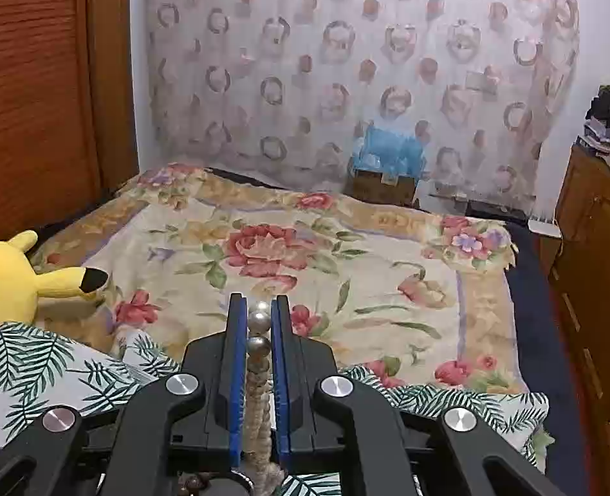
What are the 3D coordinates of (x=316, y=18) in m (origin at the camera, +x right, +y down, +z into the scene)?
(0.081, -1.114, 1.715)

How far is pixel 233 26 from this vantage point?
71.17 inches

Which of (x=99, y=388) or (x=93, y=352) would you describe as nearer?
(x=99, y=388)

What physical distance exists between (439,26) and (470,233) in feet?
3.415

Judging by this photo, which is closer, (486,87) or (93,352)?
(93,352)

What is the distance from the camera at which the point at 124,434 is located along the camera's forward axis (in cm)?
6.2

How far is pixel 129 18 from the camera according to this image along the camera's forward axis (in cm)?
185.6

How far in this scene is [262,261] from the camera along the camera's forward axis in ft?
3.656

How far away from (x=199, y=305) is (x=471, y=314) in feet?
2.265

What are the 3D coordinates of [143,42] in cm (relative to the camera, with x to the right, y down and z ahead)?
(-92.6, -119.1, 194.7)

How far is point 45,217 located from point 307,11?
4.975 ft

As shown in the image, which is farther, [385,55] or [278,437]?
[385,55]

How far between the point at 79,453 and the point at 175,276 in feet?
3.258

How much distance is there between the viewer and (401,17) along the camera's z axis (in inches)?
64.07

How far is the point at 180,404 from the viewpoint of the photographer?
7.3 cm

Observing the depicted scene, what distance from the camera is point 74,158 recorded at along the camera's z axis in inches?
45.72

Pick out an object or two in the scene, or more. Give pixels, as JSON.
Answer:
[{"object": "necklace", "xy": [258, 413]}]

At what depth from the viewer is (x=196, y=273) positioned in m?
1.031
